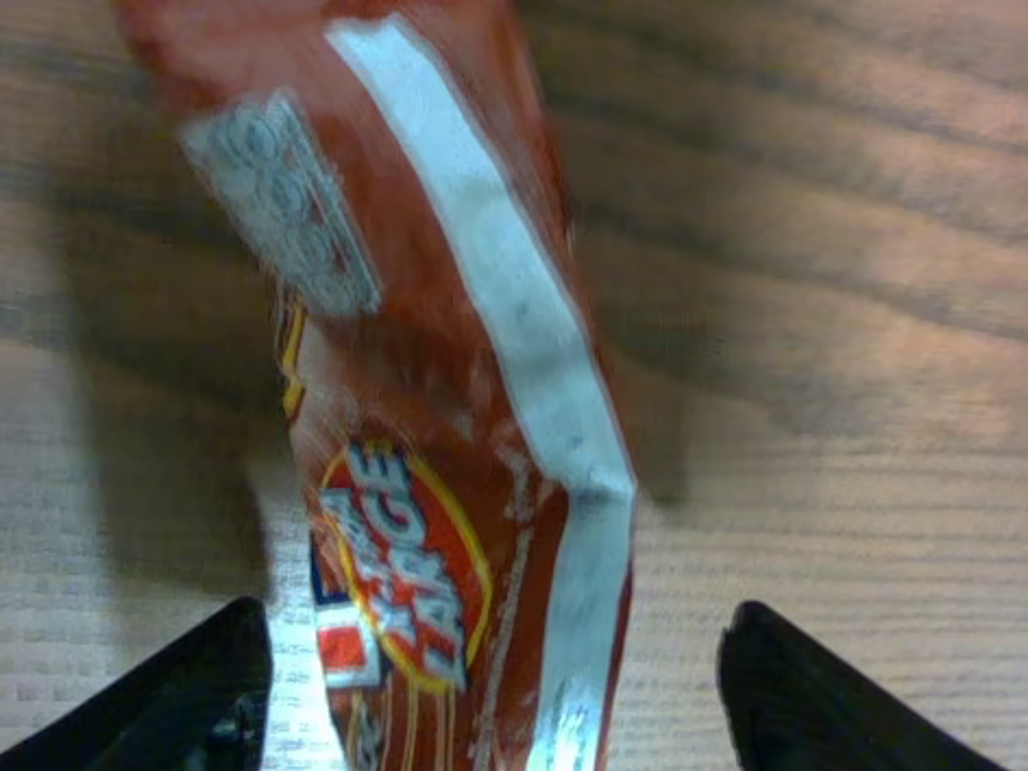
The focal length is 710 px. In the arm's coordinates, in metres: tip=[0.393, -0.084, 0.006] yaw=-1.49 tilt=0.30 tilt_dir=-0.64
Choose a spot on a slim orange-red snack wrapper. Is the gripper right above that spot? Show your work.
Slim orange-red snack wrapper: pixel (478, 671)
Spot straight below the gripper: (486, 644)
Offset right in the image ≈ -0.003 m
Offset up in the image ≈ 0.003 m
Image right, in the arm's axes = (cos(yaw), sin(yaw)) = (cos(-1.49), sin(-1.49)) = (0.081, -0.997)
Image up, in the arm's axes = (-sin(yaw), cos(yaw)) = (0.997, 0.081)
Move = offset right × image right + offset up × image up = -0.003 × (0.081, -0.997) + 0.003 × (0.997, 0.081) = (0.003, 0.003) m
Target = tip + move = (0.393, -0.084) + (0.003, 0.003) = (0.396, -0.081) m
Distance to move = √(0.003² + 0.003²) = 0.004 m
Lined up (within 0.02 m)? 0.004 < 0.02, so yes
